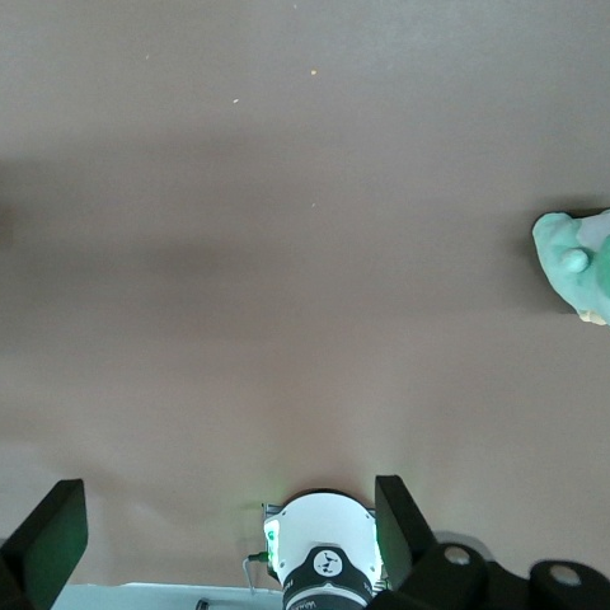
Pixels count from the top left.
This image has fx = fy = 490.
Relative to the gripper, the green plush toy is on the right.
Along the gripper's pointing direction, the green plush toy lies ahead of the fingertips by 27 cm.
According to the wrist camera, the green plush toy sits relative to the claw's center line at 7 cm up.
